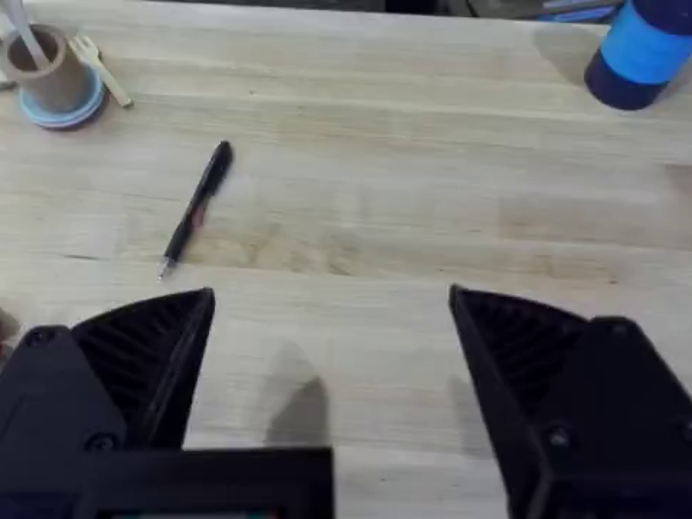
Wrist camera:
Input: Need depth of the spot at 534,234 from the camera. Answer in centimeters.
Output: 47.4
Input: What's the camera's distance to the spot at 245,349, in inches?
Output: 16.6
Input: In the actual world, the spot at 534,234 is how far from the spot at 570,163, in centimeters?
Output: 8.8
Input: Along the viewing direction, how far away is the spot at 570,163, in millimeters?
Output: 506
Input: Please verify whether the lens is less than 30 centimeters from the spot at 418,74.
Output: nope
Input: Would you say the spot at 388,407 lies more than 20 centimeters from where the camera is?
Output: yep
